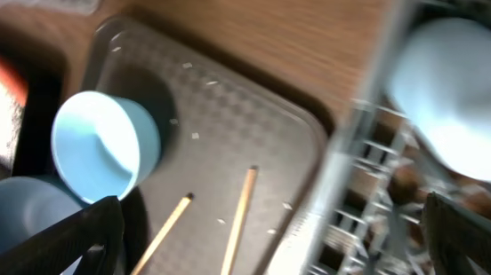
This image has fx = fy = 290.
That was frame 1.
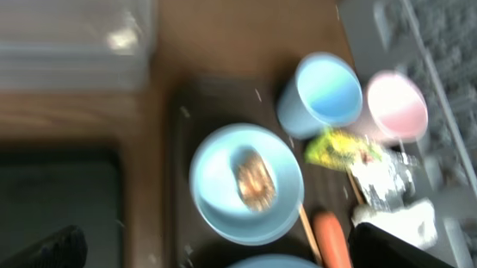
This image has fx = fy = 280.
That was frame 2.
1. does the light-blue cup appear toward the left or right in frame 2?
right
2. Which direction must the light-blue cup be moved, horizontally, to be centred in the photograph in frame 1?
right
